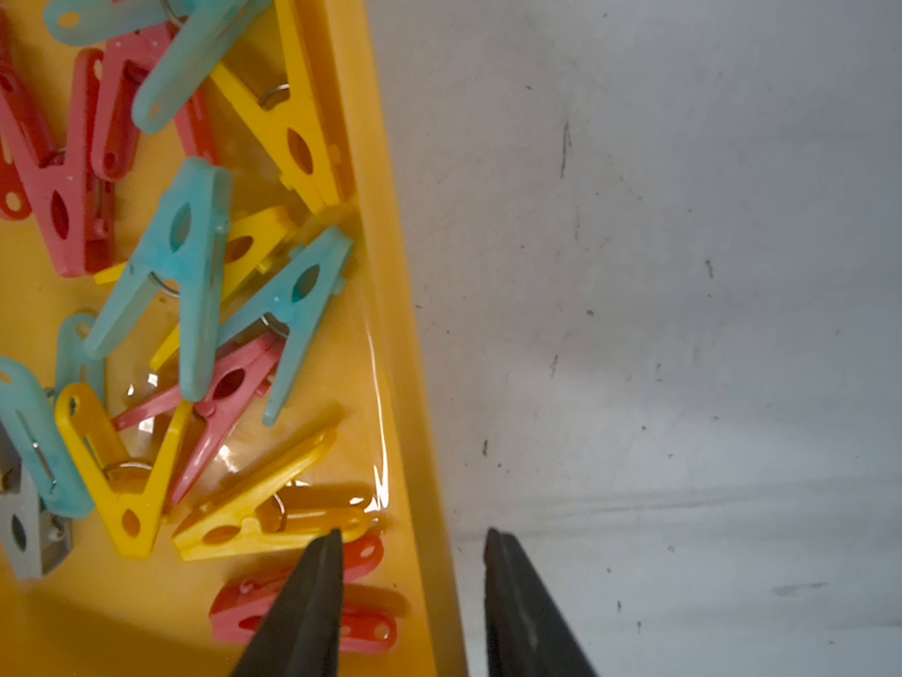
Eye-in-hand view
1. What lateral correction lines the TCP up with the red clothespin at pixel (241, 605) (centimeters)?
5.4 to the left
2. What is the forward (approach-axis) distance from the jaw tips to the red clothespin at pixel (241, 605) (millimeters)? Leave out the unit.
27
